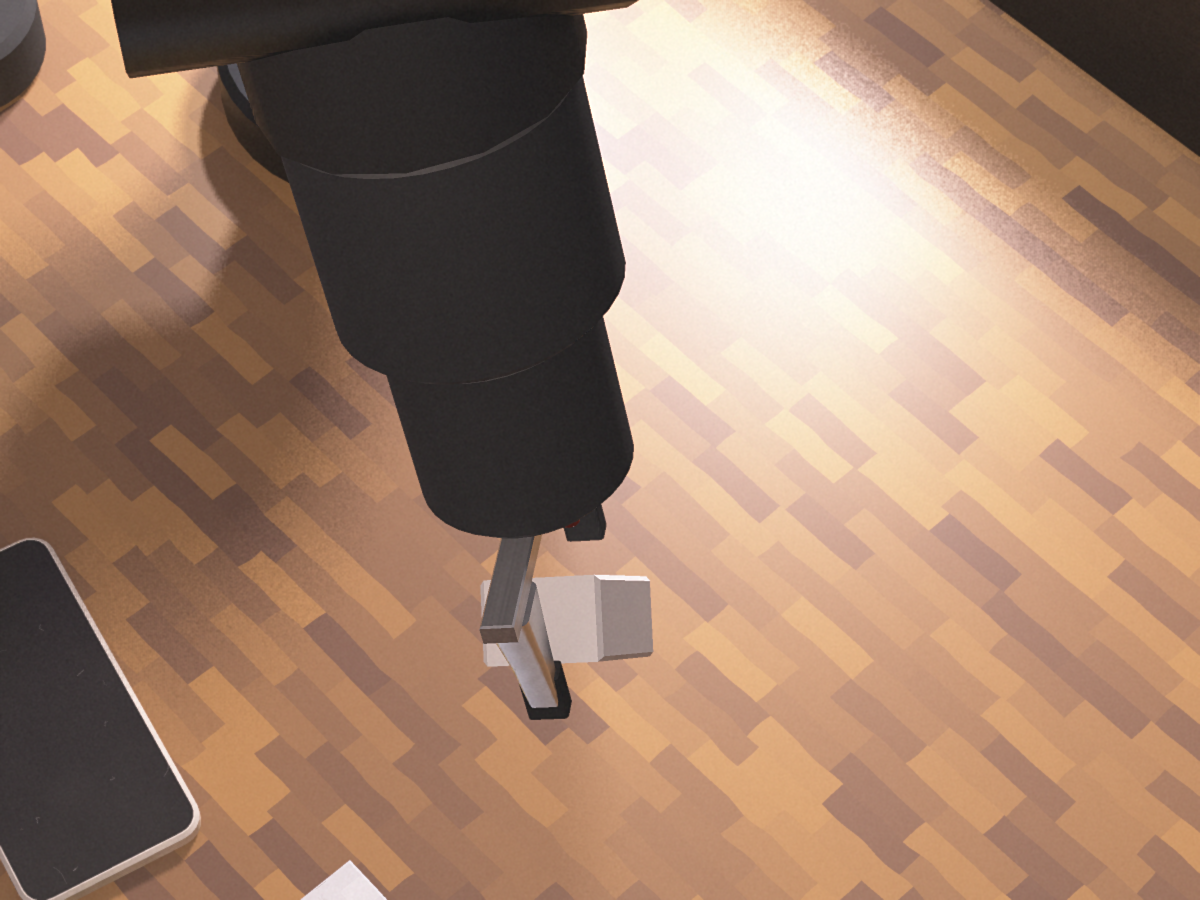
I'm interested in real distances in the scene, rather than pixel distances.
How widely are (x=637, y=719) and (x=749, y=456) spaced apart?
12.8 cm

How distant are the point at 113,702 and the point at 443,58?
497 mm

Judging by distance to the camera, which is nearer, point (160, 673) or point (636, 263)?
point (160, 673)

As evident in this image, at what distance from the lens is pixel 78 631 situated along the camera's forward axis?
1.053 m

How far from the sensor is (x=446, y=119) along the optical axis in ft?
1.990

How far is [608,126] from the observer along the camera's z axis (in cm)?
120.4

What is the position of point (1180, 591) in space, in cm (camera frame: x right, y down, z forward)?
(22.7, 5.5, 107.8)

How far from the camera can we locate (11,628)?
105.3cm

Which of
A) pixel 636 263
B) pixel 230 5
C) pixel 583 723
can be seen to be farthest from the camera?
pixel 636 263

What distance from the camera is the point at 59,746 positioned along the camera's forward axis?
1026 mm

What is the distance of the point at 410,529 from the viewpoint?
3.574 ft

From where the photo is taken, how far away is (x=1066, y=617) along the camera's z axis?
3.514 ft

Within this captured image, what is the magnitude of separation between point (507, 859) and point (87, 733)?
164 mm

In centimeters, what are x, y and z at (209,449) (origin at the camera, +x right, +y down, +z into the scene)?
(-15.7, 0.0, 110.9)

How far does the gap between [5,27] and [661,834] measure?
0.458m

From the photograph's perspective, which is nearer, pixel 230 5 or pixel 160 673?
pixel 230 5

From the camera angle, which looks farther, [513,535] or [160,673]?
[160,673]

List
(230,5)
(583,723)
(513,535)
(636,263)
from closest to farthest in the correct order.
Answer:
(230,5), (513,535), (583,723), (636,263)

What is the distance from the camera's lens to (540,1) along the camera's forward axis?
0.593 meters

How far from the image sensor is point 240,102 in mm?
1166

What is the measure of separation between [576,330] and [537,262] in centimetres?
2.4

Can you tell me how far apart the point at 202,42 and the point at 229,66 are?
60.2cm

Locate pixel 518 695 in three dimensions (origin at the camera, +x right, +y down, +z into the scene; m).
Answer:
(-0.031, 0.093, 1.049)
